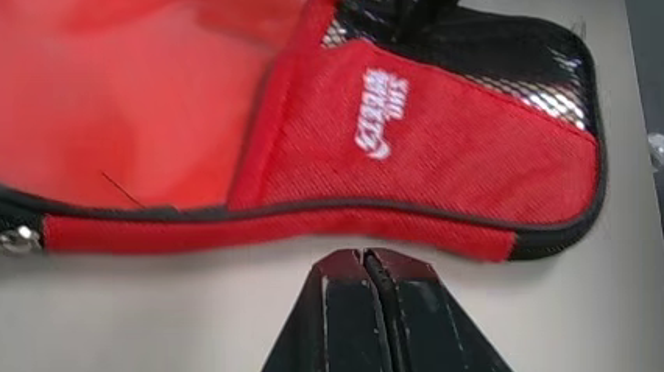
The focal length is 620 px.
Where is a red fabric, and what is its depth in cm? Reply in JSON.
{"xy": [67, 234], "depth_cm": 17.3}
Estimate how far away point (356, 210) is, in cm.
19.6
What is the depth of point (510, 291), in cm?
20.7
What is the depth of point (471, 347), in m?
0.07
